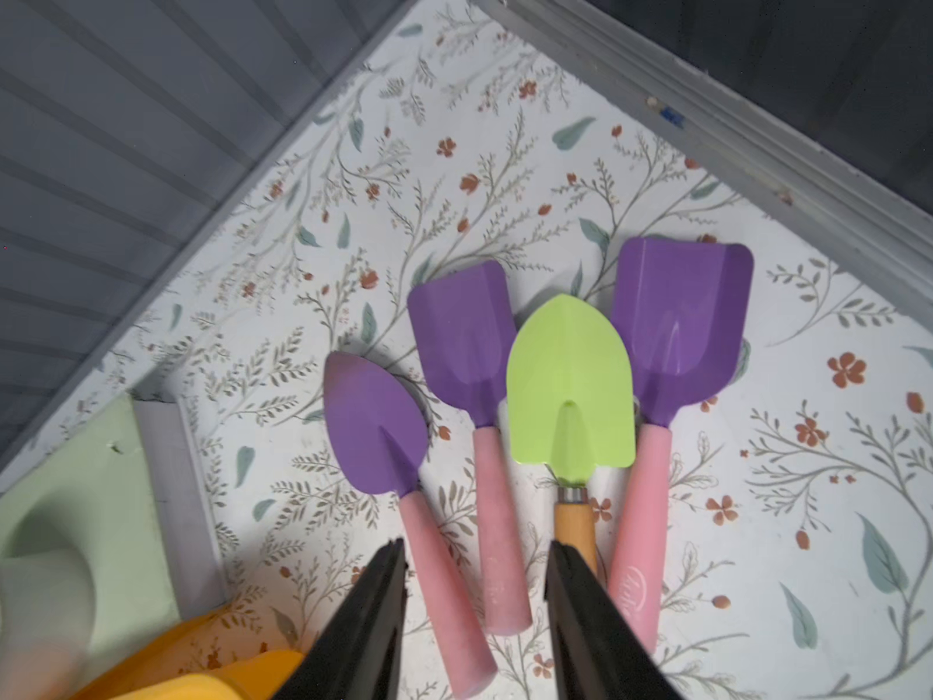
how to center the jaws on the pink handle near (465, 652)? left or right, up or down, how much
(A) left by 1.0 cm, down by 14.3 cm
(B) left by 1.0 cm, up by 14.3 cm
(A) left by 1.0 cm, down by 14.3 cm
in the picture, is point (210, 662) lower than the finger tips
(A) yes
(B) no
(A) yes
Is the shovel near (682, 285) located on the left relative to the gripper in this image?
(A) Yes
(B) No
(B) No
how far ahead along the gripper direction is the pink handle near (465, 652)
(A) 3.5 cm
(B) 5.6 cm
(B) 5.6 cm
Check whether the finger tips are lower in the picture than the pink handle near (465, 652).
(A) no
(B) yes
(A) no
